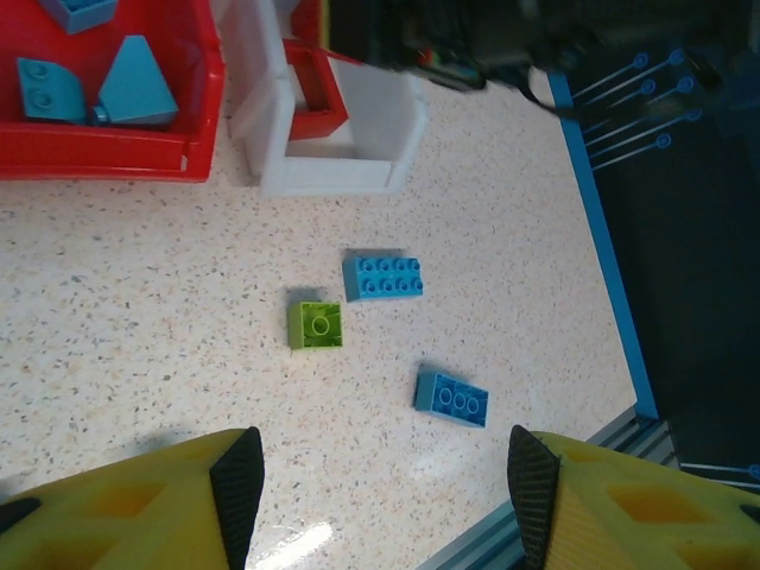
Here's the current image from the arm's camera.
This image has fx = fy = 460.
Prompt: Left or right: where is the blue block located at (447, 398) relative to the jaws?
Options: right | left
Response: right

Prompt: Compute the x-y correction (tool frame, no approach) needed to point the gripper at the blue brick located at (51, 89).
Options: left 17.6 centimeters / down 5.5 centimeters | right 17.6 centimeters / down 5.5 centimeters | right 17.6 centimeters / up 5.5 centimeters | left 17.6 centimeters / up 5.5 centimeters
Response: left 17.6 centimeters / up 5.5 centimeters

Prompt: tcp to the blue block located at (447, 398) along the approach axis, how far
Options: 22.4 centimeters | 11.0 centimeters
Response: 22.4 centimeters

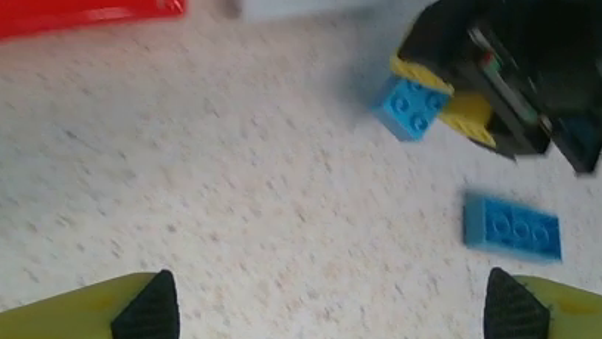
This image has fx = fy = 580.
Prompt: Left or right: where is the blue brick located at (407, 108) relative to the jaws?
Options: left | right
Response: right

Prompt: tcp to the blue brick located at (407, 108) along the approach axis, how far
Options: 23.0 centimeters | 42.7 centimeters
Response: 23.0 centimeters

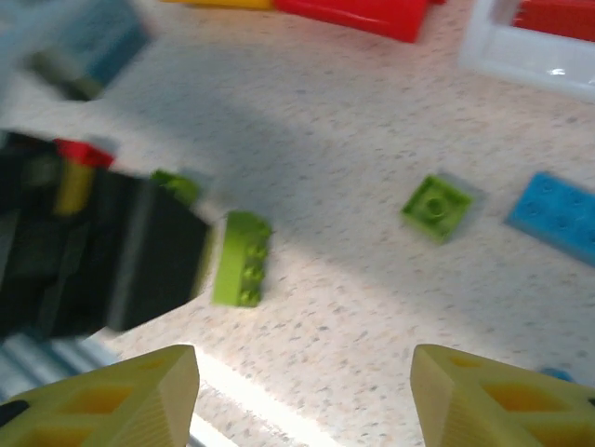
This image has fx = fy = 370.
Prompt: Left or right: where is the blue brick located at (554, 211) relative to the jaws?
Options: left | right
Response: right

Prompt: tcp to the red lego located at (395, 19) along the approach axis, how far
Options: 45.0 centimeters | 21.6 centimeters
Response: 21.6 centimeters

